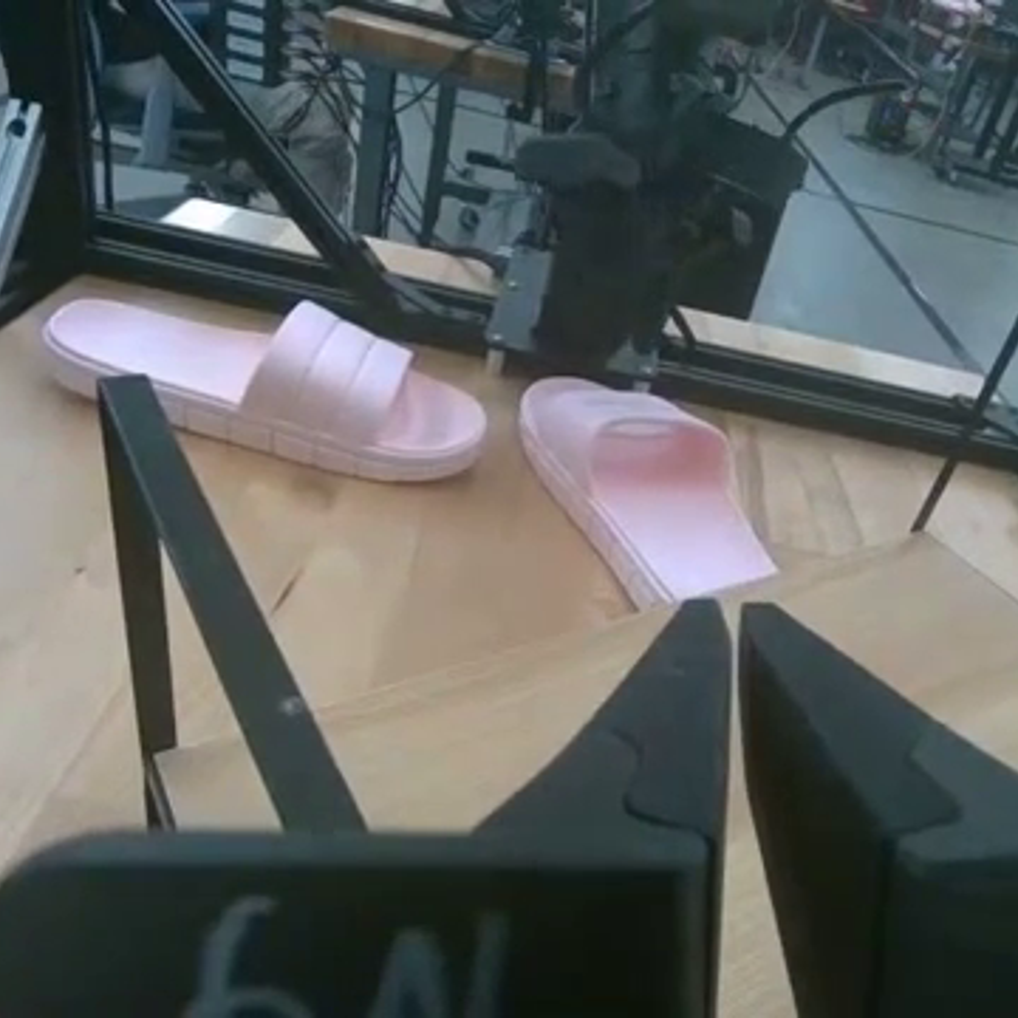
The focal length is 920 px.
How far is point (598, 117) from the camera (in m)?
0.471
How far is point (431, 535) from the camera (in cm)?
47.2
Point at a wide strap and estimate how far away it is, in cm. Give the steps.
Location: (329, 377)
Edge pixels: (267, 352), (389, 411)
Span in pixels = √((389 − 267)² + (411 − 352)²) = 136 px
Physical span ≈ 6.9 cm
Distance = focal length × physical span ÷ span in pixels = 920 × 6.9 ÷ 136 = 46.7 cm
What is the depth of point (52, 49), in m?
0.539
